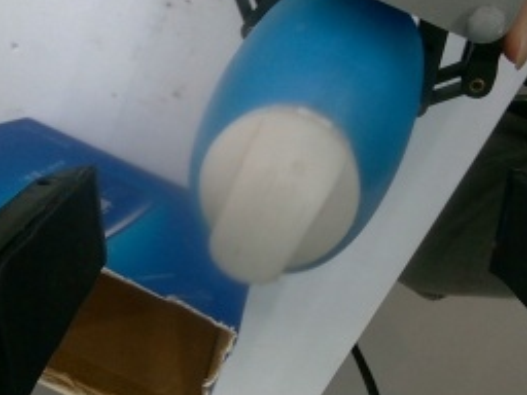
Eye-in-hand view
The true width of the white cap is 3.2cm.
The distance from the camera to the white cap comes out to 8.3cm.
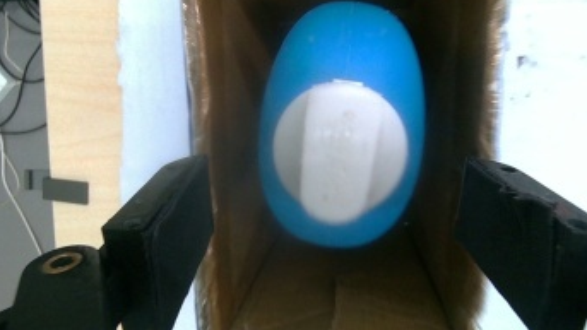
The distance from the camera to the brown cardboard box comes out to 14.7cm.
